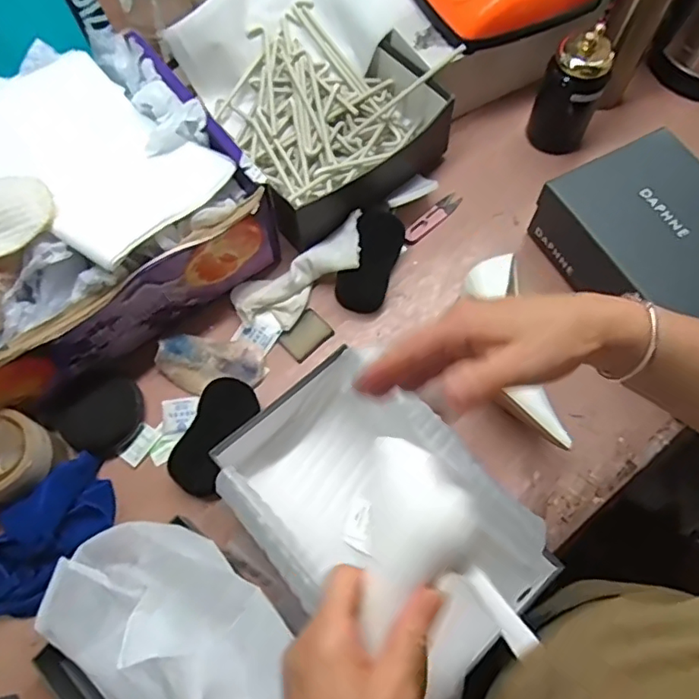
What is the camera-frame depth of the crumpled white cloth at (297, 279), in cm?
70.8
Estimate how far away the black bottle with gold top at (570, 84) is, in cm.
76.4
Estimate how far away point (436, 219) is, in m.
0.76
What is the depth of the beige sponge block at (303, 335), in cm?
70.2
